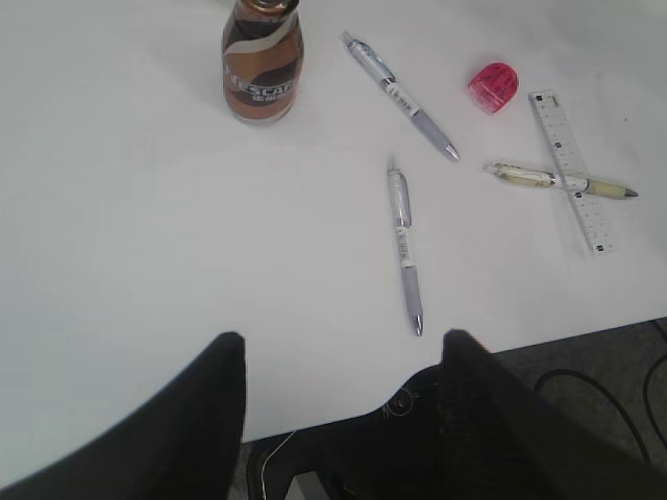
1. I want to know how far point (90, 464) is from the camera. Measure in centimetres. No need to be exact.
Roughly 7 cm from the viewpoint.
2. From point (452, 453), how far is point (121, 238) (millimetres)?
Just about 331 mm.
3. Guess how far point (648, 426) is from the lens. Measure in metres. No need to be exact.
It's 1.41 m away.
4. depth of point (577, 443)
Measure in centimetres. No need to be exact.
Roughly 7 cm.
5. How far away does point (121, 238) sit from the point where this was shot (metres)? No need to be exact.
The depth is 0.38 m.
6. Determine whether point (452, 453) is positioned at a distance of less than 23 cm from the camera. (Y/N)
Y
